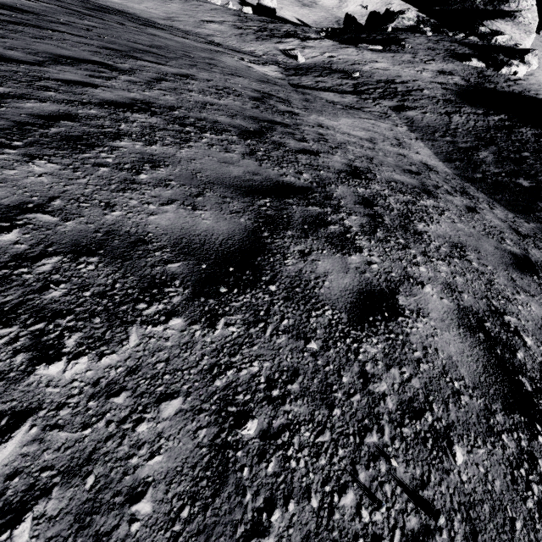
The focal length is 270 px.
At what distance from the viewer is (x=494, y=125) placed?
16.1 m

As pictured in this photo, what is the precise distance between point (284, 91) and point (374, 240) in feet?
37.4

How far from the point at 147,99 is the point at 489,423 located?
20.9 feet

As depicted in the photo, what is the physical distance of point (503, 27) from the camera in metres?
39.6

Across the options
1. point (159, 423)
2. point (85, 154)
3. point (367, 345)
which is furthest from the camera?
point (85, 154)

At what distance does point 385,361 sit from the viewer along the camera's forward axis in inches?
68.4

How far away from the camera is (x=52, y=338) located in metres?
1.27

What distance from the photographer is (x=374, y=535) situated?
104 cm

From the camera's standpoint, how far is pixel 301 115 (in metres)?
8.77

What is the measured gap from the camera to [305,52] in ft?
74.4

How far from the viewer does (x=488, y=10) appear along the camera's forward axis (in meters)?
47.6

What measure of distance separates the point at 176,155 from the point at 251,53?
22640mm

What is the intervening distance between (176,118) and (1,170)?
305 cm

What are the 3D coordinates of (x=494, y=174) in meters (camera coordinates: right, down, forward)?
(9.01, -3.87, 10.91)

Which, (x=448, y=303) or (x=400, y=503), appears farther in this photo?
(x=448, y=303)

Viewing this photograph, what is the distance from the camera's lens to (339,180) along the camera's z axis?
448 centimetres

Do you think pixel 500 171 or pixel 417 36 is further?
pixel 417 36

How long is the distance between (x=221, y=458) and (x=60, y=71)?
21.9 feet

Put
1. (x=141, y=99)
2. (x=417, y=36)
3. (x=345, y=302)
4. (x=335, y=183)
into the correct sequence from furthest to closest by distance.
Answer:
(x=417, y=36)
(x=141, y=99)
(x=335, y=183)
(x=345, y=302)

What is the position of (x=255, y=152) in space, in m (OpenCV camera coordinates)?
(-0.25, -1.91, 4.38)

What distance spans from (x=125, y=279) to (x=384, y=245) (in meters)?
2.60

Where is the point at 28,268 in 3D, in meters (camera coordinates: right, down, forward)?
(-1.37, -0.01, 1.53)

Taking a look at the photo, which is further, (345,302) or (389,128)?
(389,128)
